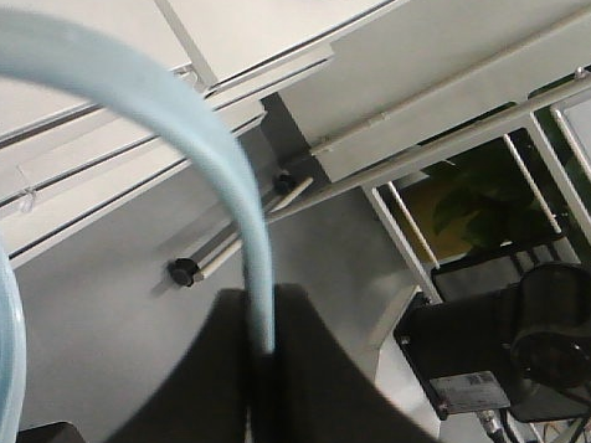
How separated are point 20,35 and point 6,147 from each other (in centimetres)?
34.0

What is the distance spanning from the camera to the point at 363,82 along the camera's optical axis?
64.17 inches

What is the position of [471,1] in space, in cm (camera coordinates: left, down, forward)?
(-40.5, -50.9, 143.2)

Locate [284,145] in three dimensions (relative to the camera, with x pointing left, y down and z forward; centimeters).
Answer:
(3.1, -22.1, 179.2)

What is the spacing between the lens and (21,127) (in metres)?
0.393

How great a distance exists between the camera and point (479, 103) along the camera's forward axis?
1501mm

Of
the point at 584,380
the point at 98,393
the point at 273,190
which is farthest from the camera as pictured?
the point at 273,190

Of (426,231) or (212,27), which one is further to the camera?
(426,231)

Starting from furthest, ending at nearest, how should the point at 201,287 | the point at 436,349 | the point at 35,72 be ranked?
the point at 201,287, the point at 436,349, the point at 35,72

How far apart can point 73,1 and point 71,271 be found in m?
0.772

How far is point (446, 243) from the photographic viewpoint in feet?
6.421

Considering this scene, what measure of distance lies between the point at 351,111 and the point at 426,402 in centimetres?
119.2

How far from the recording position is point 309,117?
1.746m

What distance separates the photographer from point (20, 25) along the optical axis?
0.258 feet

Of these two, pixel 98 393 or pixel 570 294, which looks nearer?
pixel 570 294

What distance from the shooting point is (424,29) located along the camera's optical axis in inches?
59.17

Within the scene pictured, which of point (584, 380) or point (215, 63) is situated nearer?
point (584, 380)

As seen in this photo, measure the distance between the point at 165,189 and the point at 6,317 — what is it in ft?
3.751

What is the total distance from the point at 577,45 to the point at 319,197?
0.646 meters

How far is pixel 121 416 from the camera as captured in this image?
1162 millimetres

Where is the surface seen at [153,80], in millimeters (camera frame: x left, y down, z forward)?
(20, -20, 85)

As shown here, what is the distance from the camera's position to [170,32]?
0.539 m

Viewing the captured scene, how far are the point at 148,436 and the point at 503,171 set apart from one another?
182.0 cm
